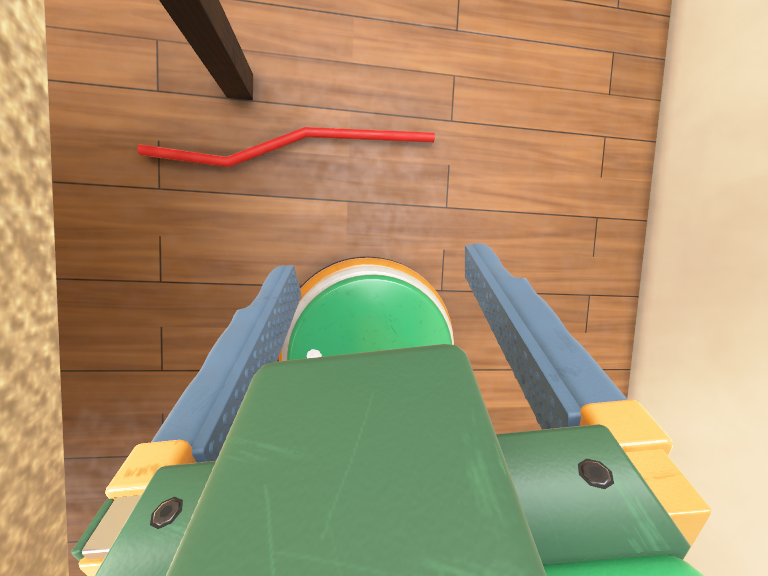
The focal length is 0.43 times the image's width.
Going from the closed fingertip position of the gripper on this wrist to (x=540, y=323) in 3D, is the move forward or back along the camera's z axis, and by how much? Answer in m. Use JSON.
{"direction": "back", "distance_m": 0.065}

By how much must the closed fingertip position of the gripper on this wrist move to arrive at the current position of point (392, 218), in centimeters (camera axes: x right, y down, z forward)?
(2.4, -17.2, 73.5)

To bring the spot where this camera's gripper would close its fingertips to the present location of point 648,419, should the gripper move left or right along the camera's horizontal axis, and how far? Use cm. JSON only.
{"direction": "right", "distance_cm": 5.5}

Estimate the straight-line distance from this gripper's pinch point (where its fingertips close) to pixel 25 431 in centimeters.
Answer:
21.5

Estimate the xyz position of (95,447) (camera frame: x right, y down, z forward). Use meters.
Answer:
(-0.710, 0.392, 0.858)

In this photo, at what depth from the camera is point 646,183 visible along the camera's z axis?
39.06 inches

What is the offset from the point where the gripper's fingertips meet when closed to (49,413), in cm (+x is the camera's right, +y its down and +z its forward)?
(-19.7, 8.3, 3.9)

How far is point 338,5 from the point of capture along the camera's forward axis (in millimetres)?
836

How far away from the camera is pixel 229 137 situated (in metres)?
0.83

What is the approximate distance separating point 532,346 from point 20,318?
0.824 ft

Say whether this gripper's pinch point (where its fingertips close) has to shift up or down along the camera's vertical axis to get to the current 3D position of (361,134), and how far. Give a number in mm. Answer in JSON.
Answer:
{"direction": "up", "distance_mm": 366}

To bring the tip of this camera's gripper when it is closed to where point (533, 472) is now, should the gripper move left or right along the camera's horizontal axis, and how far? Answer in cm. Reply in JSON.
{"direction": "right", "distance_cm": 2.5}

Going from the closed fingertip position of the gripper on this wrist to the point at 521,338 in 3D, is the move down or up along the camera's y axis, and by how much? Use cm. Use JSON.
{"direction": "down", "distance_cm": 2.3}

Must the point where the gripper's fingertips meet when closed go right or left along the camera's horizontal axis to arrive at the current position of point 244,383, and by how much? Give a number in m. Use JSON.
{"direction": "left", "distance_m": 0.039}

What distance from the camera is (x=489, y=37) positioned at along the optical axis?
0.89 m

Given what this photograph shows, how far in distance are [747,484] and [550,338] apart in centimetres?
105.6

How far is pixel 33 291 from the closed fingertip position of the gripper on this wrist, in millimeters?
195

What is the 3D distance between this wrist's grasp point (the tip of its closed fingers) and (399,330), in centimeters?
56.9

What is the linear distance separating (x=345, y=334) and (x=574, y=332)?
0.69m

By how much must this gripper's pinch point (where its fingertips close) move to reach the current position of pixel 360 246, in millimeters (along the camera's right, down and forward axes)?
(-59, -99, 730)
